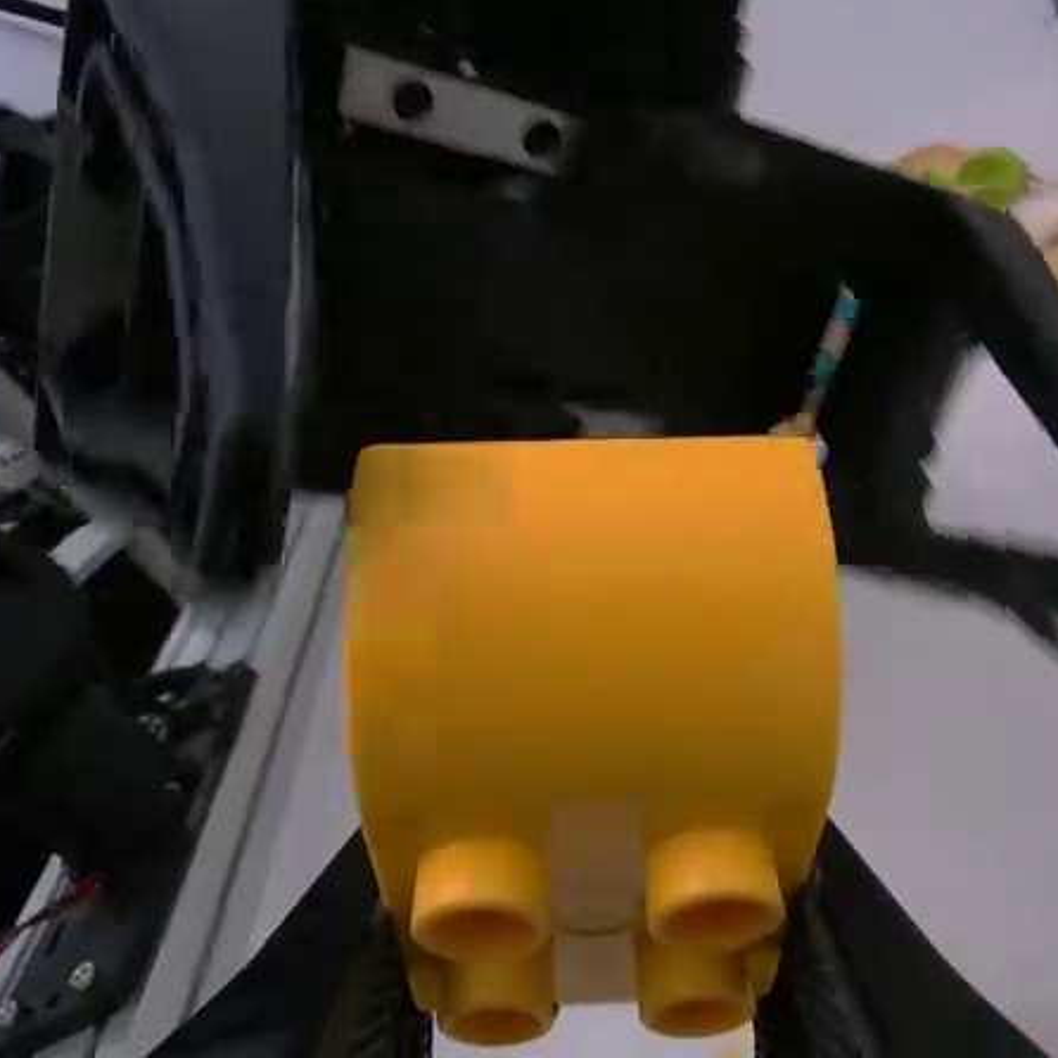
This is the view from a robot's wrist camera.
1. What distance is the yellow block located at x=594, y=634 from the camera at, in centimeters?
6.3 centimeters
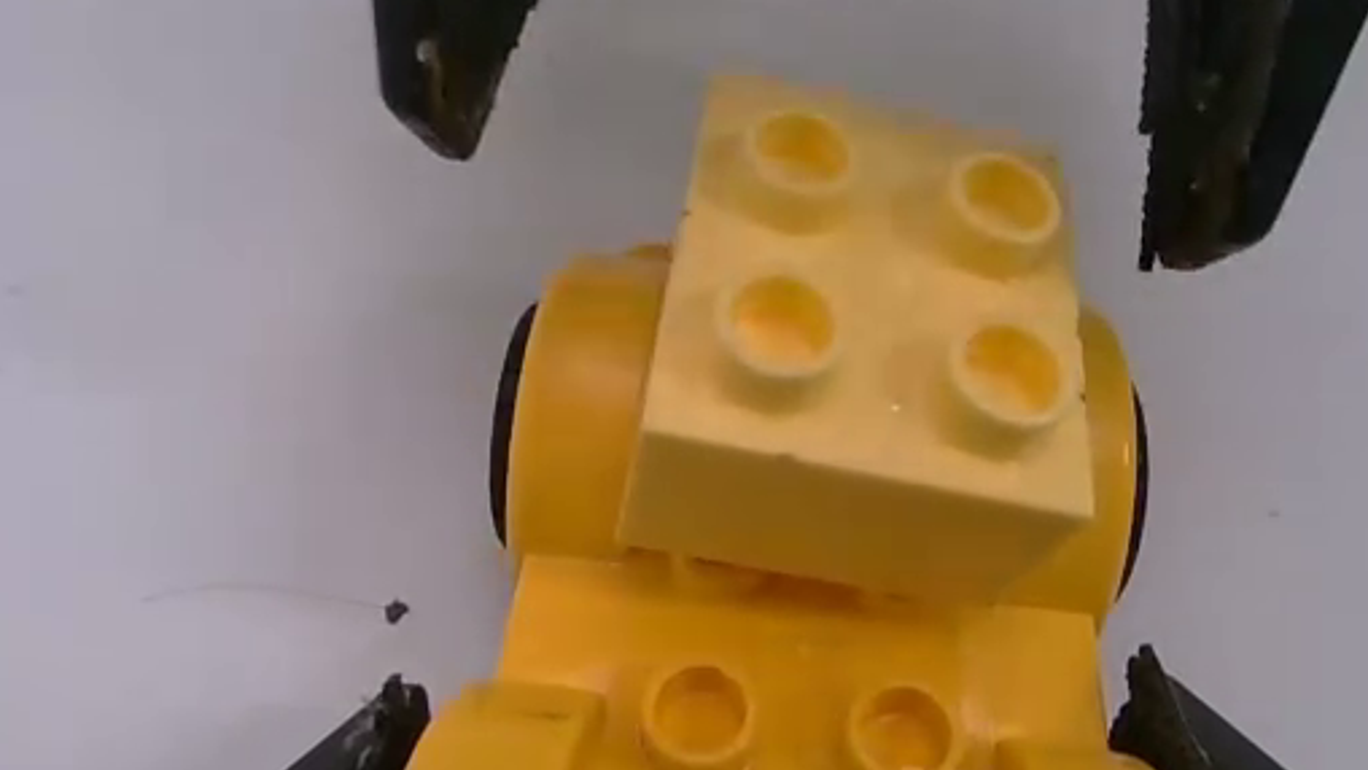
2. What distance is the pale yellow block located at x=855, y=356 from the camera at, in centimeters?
7.8 centimeters
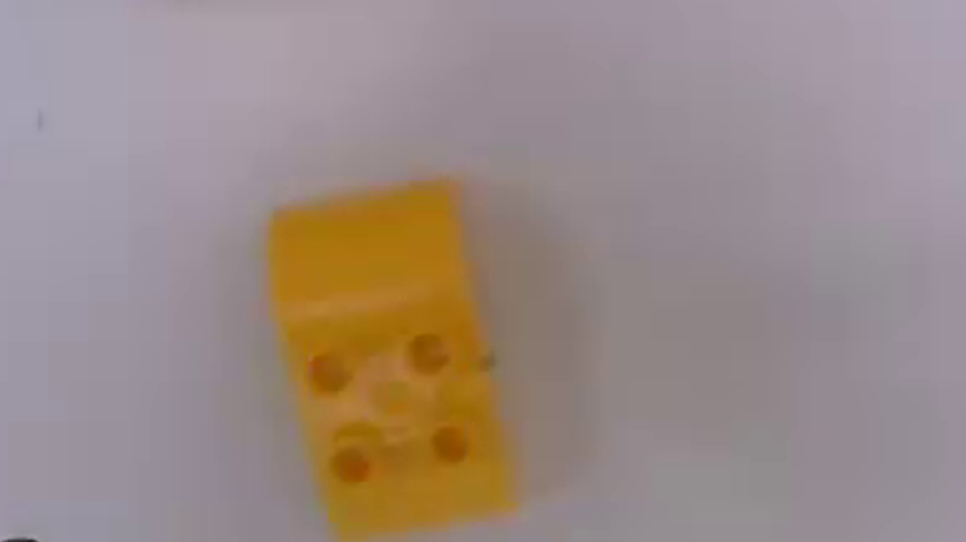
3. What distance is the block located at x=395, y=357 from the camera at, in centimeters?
15.2 centimeters
